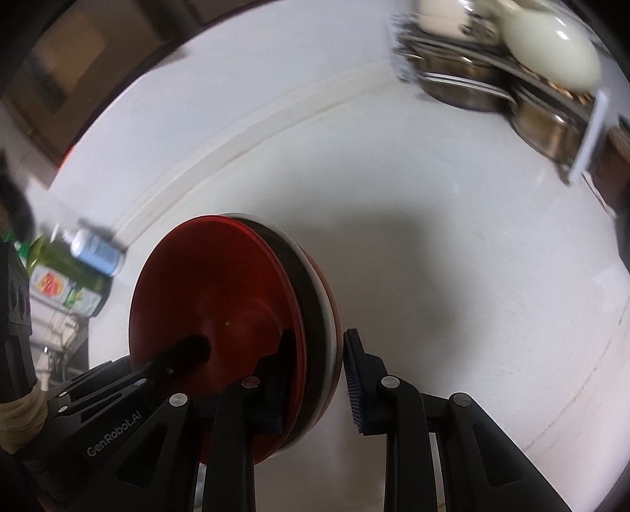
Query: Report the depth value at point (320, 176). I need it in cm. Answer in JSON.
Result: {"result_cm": 30.8}
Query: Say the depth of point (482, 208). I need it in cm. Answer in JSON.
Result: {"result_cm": 21.9}
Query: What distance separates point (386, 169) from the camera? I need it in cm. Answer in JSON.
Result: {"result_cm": 28.0}
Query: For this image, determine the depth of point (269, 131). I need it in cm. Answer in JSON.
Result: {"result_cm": 38.6}
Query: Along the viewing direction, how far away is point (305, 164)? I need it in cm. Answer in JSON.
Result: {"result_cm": 32.7}
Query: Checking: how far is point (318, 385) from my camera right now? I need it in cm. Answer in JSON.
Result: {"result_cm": 9.1}
